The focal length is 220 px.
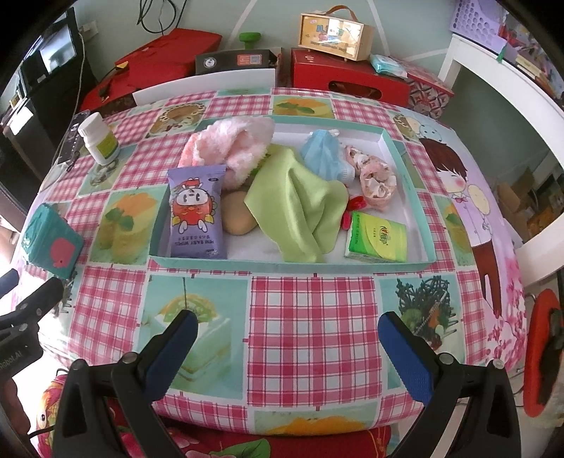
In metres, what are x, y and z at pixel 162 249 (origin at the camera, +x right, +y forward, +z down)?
(-0.132, 0.206, 0.001)

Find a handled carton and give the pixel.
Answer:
[335, 33]

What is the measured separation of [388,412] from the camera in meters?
0.147

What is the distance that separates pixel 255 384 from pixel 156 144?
391 millimetres

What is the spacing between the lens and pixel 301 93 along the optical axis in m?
0.372

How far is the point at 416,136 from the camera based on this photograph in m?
0.335

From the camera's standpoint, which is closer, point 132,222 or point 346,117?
point 132,222

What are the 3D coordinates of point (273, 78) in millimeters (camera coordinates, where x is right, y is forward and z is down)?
(-31, 399, -406)

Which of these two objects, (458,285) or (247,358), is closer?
(247,358)

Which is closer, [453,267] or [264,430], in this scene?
[264,430]

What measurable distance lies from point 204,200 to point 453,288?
0.294 m

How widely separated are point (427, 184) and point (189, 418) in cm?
42.6

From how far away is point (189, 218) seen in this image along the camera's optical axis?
19.4 cm

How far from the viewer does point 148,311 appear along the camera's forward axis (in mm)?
187

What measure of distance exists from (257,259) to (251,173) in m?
0.097

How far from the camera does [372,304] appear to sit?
197 mm

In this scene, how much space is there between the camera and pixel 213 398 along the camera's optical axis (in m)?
0.152

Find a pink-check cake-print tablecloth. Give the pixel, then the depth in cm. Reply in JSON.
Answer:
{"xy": [310, 317], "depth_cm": 19.1}

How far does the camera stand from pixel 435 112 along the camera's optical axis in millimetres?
499
